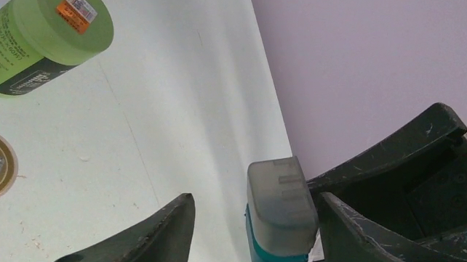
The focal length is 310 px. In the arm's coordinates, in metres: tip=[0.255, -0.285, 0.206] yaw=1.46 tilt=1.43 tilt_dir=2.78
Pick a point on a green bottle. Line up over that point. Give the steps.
Green bottle: pixel (48, 31)
Going straight down, the gripper lands at: (36, 237)
Error right in the image ≈ -0.071 m (as if seen from straight overhead; perspective puts the point's pixel right of the landing spot)
Error up in the image ≈ 0.098 m
Image right, in the arm's axes = (cos(yaw), sin(yaw)) = (cos(1.46), sin(1.46)) = (0.111, 0.994)
Image up, in the arm's axes = (-sin(yaw), cos(yaw)) = (-0.994, 0.111)
Move = error right × image right + error up × image up = -0.071 × (0.111, 0.994) + 0.098 × (-0.994, 0.111) = (-0.105, -0.060) m
New position = tip + move = (0.255, -0.285) + (-0.105, -0.060) = (0.150, -0.345) m
Distance to move = √((-0.105)² + (-0.060)²) = 0.121 m
Already lined up (within 0.02 m)? 0.121 ≥ 0.02, so no
